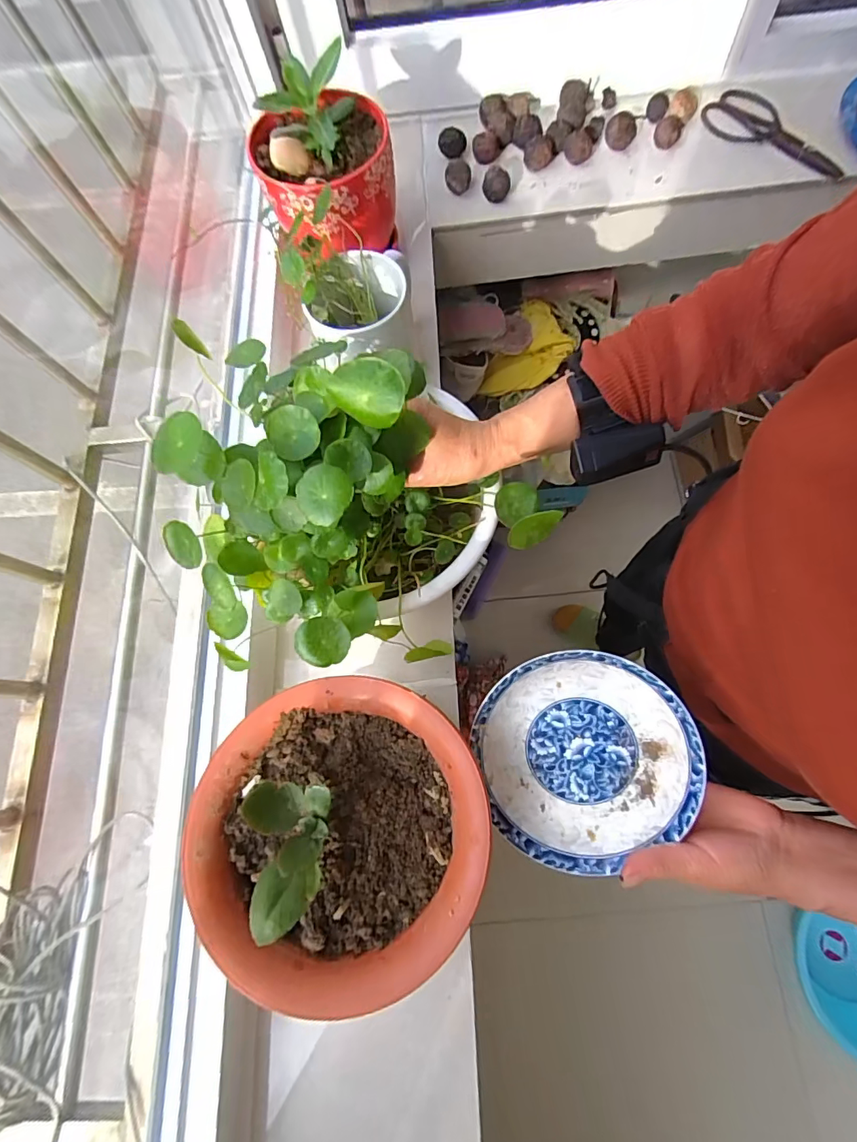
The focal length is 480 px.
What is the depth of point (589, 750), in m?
0.325
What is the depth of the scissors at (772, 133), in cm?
62.1
